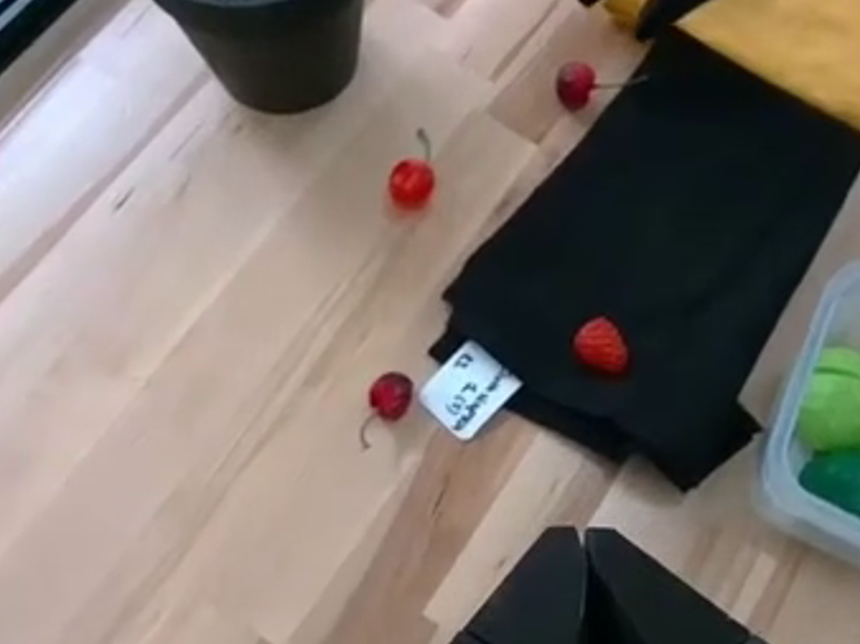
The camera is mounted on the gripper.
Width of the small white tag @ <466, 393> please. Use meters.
Maybe 0.040m.
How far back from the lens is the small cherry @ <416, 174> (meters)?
0.433m, roughly.
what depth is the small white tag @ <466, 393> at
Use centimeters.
Roughly 41.4cm.
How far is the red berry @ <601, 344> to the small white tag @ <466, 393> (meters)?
The distance is about 0.071m.
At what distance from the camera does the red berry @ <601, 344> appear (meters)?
Estimated at 0.407m.
